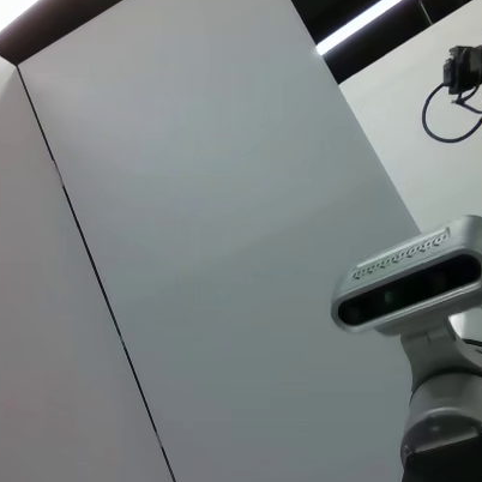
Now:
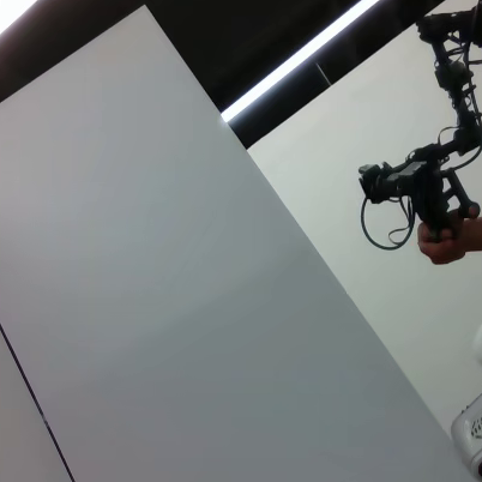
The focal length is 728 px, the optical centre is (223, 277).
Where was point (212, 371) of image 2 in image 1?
[279, 297]
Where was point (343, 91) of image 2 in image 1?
[444, 31]
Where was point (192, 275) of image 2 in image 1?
[268, 202]
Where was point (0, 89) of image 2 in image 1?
[96, 5]
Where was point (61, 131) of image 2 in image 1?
[154, 48]
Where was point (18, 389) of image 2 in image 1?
[94, 294]
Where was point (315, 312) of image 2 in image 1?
[387, 249]
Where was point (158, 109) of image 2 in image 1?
[251, 32]
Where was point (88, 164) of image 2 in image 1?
[177, 84]
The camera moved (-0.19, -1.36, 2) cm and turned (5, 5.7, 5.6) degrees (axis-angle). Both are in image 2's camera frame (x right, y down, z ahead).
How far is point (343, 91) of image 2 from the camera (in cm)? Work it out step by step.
Same point in image 1: (444, 31)
Lens distortion: small
Without the rotation = (444, 31) rotated by (-5, -5.7, -5.6) degrees = (342, 89)
Parallax in y = 89 - 91 = -2 px, too small to triangulate
Estimated depth ≈ 333.3 cm
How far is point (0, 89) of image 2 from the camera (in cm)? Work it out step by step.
Same point in image 1: (96, 5)
Lens distortion: small
Without the rotation = (96, 5) rotated by (-5, -5.7, -5.6) degrees = (1, 87)
Parallax in y = 87 - 89 = -2 px, too small to triangulate
Estimated depth ≈ 378.4 cm
